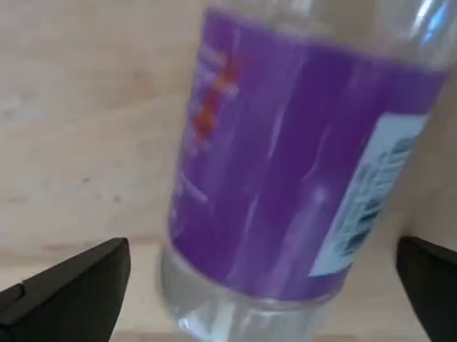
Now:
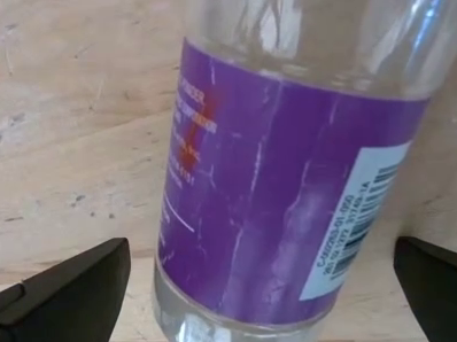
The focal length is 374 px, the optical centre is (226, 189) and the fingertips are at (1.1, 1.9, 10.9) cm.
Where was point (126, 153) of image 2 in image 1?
[138, 134]
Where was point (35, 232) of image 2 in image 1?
[39, 213]
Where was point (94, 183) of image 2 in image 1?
[103, 164]
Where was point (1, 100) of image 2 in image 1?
[13, 77]
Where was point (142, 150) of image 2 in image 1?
[154, 132]
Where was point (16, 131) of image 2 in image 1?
[27, 109]
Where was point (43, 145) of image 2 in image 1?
[53, 123]
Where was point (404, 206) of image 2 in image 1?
[409, 200]
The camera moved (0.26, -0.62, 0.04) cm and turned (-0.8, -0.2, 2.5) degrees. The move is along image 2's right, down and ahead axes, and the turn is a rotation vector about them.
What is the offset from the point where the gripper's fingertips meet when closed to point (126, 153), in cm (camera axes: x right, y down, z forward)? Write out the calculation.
Same point in image 1: (138, 134)
Lens distortion: small
Corrected for the turn = (138, 134) rotated by (0.8, 0.2, -2.5) degrees = (137, 133)
Disparity in y = 133 − 153 = -20 px
Pixels from centre = 133 − 189 = -56 px
Depth = (focal length × move down − pixels from centre × move ahead) ÷ disparity = (374 × (-0.62) − (-56) × 0.04) ÷ (-20) = (-231.88 − (-2.24)) ÷ (-20) = -229.64 ÷ (-20) = 11.5 cm
Right of the camera = (x − centre x) × depth ÷ focal length = (126 − 226) × 11.5 ÷ 374 = -3.1 cm
Down from the camera = (y − centre y) × depth ÷ focal length = (153 − 189) × 11.5 ÷ 374 = -1.1 cm
From the fingertips = (right, down, depth) − fingertips = (-3.1, -1.1, 11.5) − (1.1, 1.9, 10.9) = (-4.2, -3.0, 0.6) cm
Between the fingers? no
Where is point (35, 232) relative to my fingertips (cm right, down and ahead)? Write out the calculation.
Same point in image 1: (39, 213)
Lens distortion: small
Corrected for the turn = (39, 213) rotated by (0.8, 0.2, -2.5) degrees = (42, 216)
Disparity in y = 216 − 232 = -16 px
Pixels from centre = 216 − 189 = 27 px
Depth = (focal length × move down − pixels from centre × move ahead) ÷ disparity = (374 × (-0.62) − 27 × 0.04) ÷ (-16) = (-231.88 − 1.08) ÷ (-16) = -232.96 ÷ (-16) = 14.6 cm
Right of the camera = (x − centre x) × depth ÷ focal length = (35 − 226) × 14.6 ÷ 374 = -7.5 cm
Down from the camera = (y − centre y) × depth ÷ focal length = (232 − 189) × 14.6 ÷ 374 = 1.7 cm
From the fingertips = (right, down, depth) − fingertips = (-7.5, 1.7, 14.6) − (1.1, 1.9, 10.9) = (-8.6, -0.2, 3.7) cm
Between the fingers? no
